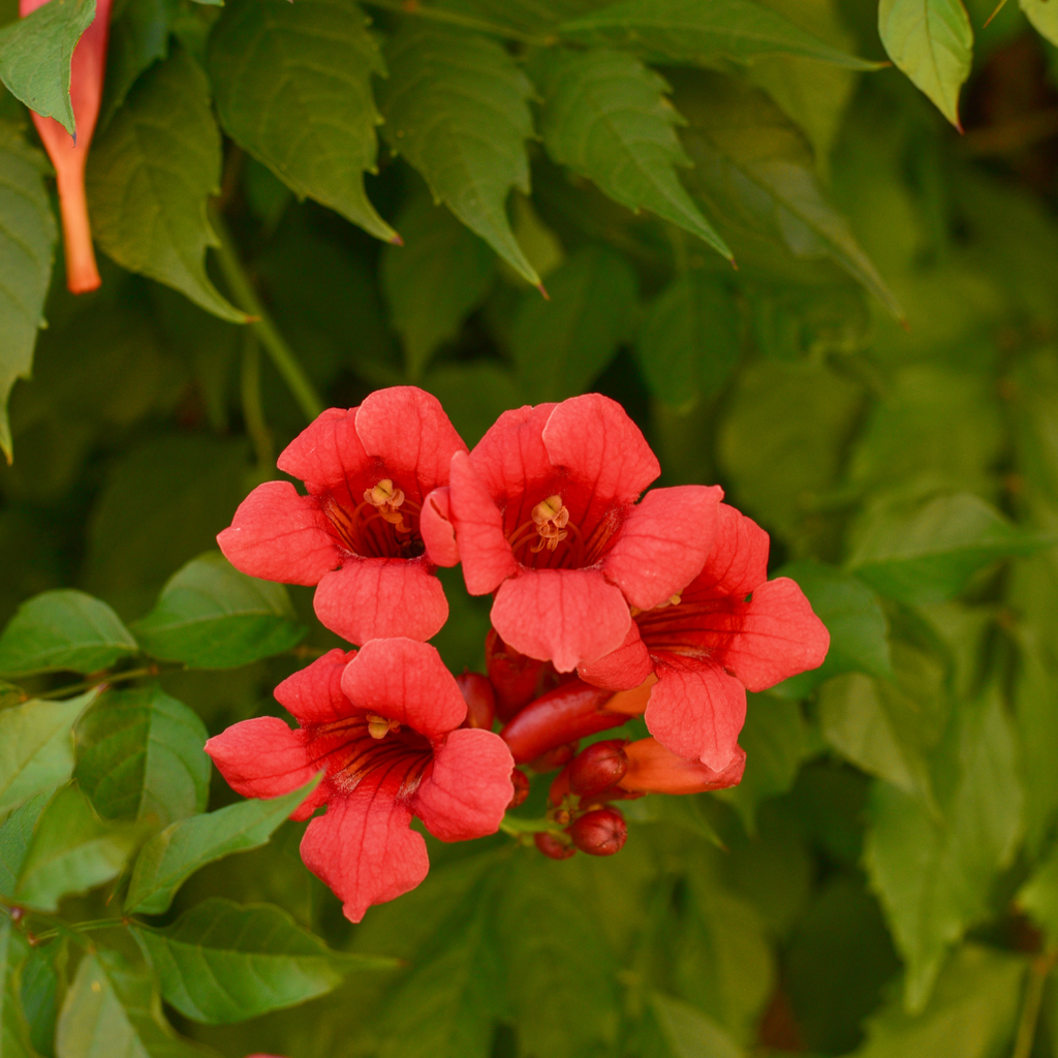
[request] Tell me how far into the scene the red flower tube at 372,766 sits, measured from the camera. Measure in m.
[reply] Roughly 0.236 m.
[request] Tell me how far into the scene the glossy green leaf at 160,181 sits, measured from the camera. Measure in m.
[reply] Roughly 0.269 m.
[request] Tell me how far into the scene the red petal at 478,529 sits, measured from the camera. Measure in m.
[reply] Roughly 0.216 m.
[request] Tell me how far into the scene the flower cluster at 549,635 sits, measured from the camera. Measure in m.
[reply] Roughly 0.211 m.
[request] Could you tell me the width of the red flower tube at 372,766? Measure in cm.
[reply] The red flower tube at 372,766: about 4.3 cm.
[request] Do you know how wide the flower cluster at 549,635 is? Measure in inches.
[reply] 3.8 in
